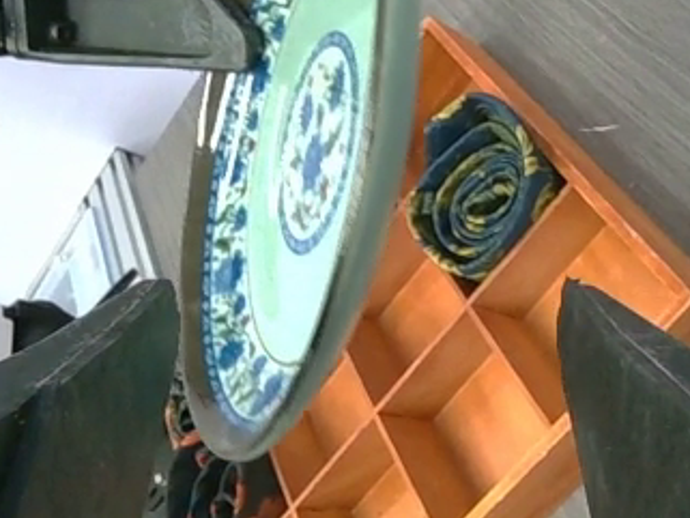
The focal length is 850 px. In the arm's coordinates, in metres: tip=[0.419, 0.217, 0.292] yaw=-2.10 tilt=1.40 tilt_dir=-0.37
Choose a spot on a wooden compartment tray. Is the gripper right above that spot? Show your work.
Wooden compartment tray: at (428, 456)
Spot straight below the gripper: (365, 297)
Error right in the image ≈ -0.204 m (measured in the arm's xy plane; from this camera angle, the point appears right of the landing spot)
Error up in the image ≈ 0.029 m (measured in the arm's xy plane; from this camera angle, the point appears below the landing spot)
Image right, in the arm's axes = (cos(yaw), sin(yaw)) = (cos(-2.10), sin(-2.10)) = (-0.505, -0.863)
Image up, in the arm's axes = (-sin(yaw), cos(yaw)) = (0.863, -0.505)
Move = error right × image right + error up × image up = -0.204 × (-0.505, -0.863) + 0.029 × (0.863, -0.505) = (0.128, 0.161) m
Goal = tip + move = (0.419, 0.217) + (0.128, 0.161) = (0.547, 0.378) m
Distance to move = √(0.128² + 0.161²) = 0.206 m
Lined up (within 0.02 m)? 0.206 ≥ 0.02, so no
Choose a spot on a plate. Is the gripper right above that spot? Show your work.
Plate: at (299, 153)
Spot straight below the gripper: (365, 297)
Error right in the image ≈ -0.042 m
Error up in the image ≈ 0.054 m
Image right, in the arm's axes = (cos(yaw), sin(yaw)) = (cos(-2.10), sin(-2.10)) = (-0.505, -0.863)
Image up, in the arm's axes = (-sin(yaw), cos(yaw)) = (0.863, -0.505)
Move = error right × image right + error up × image up = -0.042 × (-0.505, -0.863) + 0.054 × (0.863, -0.505) = (0.068, 0.009) m
Goal = tip + move = (0.419, 0.217) + (0.068, 0.009) = (0.487, 0.226) m
Distance to move = √(0.068² + 0.009²) = 0.069 m
Lined up (within 0.02 m)? 0.069 ≥ 0.02, so no
